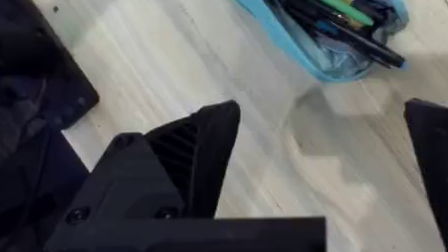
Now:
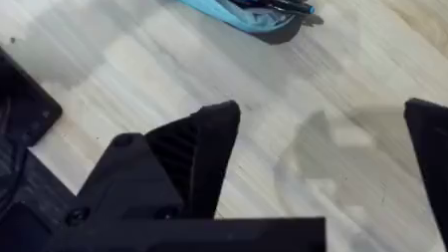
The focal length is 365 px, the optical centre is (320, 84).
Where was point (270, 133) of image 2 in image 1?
[318, 178]
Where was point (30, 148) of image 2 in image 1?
[63, 132]
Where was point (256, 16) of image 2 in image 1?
[332, 55]
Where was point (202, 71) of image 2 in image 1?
[255, 90]
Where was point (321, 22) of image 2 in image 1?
[405, 65]
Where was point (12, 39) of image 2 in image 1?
[55, 8]
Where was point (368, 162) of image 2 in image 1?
[423, 238]
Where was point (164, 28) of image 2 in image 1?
[220, 31]
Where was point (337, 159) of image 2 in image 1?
[389, 225]
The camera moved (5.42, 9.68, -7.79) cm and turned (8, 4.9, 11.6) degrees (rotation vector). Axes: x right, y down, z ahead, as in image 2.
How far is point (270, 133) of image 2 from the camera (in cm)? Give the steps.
In image 1: (318, 178)
Lens distortion: small
Without the rotation = (318, 178) rotated by (-8, -4.9, -11.6) degrees = (311, 236)
Parallax in y = 236 - 133 = 103 px
Pixels from centre = 236 - 84 = 152 px
Depth = (focal length · move down - pixels from centre · move ahead) / parallax = (365 · 9.68 - 152 · (-7.79)) / 103 = (3533.2 - (-1184.08)) / 103 = 4717.28 / 103 = 45.8 cm
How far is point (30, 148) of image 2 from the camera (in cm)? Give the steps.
In image 1: (63, 132)
Lens distortion: small
Without the rotation = (63, 132) rotated by (-8, -4.9, -11.6) degrees = (24, 251)
Parallax in y = 251 - 148 = 103 px
Pixels from centre = 251 - 84 = 167 px
Depth = (focal length · move down - pixels from centre · move ahead) / parallax = (365 · 9.68 - 167 · (-7.79)) / 103 = (3533.2 - (-1300.93)) / 103 = 4834.13 / 103 = 46.9 cm
